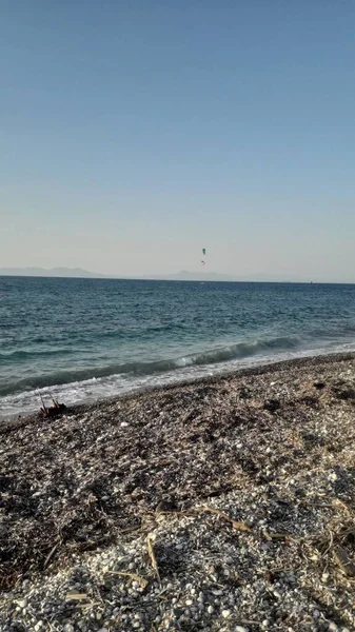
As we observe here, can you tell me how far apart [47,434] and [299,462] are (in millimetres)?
7131

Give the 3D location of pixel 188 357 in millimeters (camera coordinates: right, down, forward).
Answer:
(645, 2548, 25031)

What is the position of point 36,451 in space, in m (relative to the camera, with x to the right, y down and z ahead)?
(-3.66, 3.51, 10.60)

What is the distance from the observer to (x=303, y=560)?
5613 millimetres

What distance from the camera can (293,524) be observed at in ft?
21.0

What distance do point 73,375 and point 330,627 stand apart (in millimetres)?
17238

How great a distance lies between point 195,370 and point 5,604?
17713mm

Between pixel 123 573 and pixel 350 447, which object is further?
pixel 350 447

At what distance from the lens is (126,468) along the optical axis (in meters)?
9.22

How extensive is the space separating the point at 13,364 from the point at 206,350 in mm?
12319

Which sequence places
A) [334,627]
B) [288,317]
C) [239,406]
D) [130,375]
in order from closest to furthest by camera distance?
[334,627]
[239,406]
[130,375]
[288,317]

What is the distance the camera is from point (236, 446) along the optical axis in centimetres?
1013

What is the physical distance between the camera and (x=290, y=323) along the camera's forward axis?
45031mm

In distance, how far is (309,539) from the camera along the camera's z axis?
6008 millimetres

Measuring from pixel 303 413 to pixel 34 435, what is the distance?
808 cm

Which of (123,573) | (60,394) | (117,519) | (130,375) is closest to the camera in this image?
(123,573)

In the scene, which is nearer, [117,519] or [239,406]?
[117,519]

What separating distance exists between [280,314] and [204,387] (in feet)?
139

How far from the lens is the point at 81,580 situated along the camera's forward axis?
17.8 feet

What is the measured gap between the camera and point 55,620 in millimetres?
4781

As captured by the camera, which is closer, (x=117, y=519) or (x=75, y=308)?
(x=117, y=519)

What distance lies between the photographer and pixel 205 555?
19.0 feet

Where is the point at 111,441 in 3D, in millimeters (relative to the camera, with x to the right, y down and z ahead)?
(-1775, 3366, 10930)
